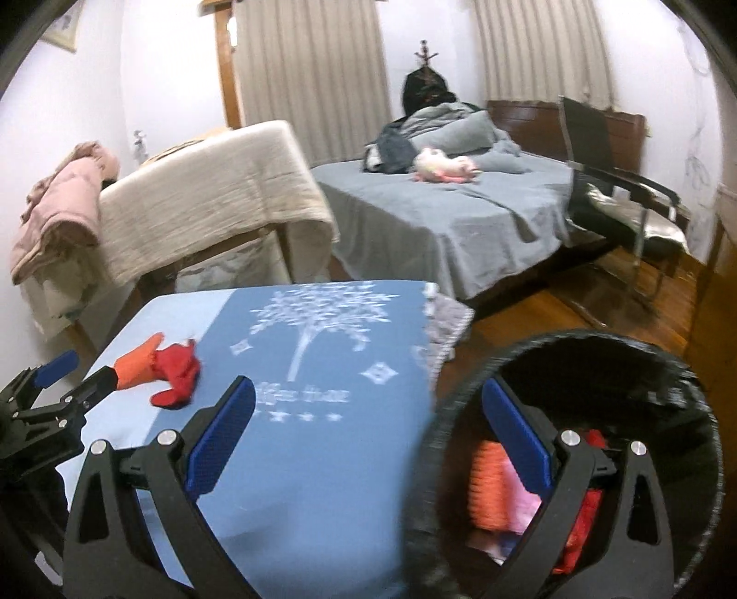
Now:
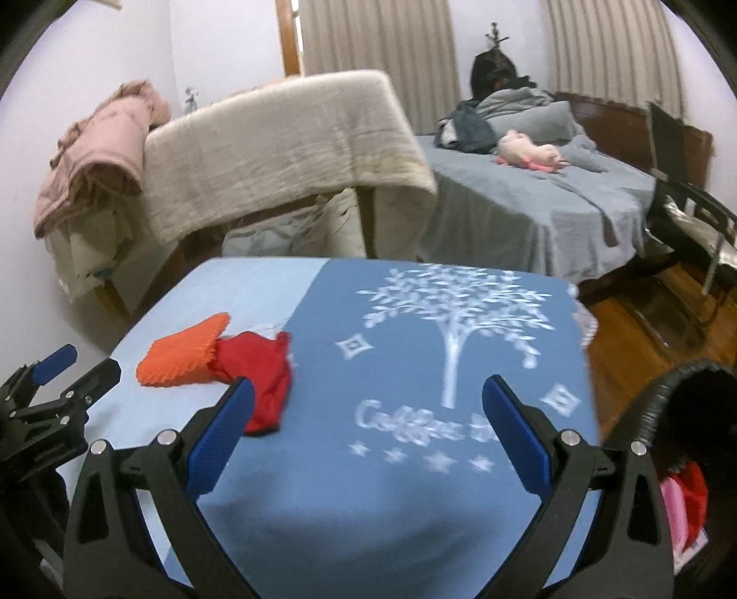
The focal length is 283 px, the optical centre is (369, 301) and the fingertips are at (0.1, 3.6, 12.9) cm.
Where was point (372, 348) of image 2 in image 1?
[251, 347]
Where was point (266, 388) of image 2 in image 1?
[178, 374]
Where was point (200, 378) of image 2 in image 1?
[146, 378]
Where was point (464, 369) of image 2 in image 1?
[308, 355]
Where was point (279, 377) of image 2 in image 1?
[188, 368]
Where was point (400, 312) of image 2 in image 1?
[275, 322]
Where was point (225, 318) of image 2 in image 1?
[160, 336]
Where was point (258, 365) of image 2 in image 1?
[179, 363]
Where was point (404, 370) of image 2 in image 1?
[268, 359]
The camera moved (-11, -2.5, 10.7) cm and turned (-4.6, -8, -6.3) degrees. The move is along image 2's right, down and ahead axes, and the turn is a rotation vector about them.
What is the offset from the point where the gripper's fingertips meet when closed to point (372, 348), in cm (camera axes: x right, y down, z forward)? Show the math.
Same point in image 1: (251, 347)
Lens distortion: too large to triangulate
Depth by eye ≈ 25.4 cm
Right of the camera = (x - centre x) × depth / focal length = (372 - 369) × 25.4 / 283 = 0.3 cm
Down from the camera = (y - centre y) × depth / focal length = (348 - 301) × 25.4 / 283 = 4.2 cm
From the fingertips = (right, down, depth) - fingertips = (0.3, 4.2, 25.4) - (0.1, 3.6, 12.9) = (0.2, 0.6, 12.5) cm
If I closed now, would that point be between the fingertips? no
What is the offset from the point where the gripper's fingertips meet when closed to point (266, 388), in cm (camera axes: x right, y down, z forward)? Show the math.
Same point in image 1: (178, 374)
Lens distortion: too large to triangulate
Depth by eye ≈ 19.6 cm
Right of the camera ≈ -7.8 cm
Down from the camera ≈ 6.5 cm
From the fingertips = (right, down, depth) - fingertips = (-7.8, 6.5, 19.6) - (0.1, 3.6, 12.9) = (-7.9, 2.9, 6.7) cm
If I closed now, would that point be between the fingertips? no
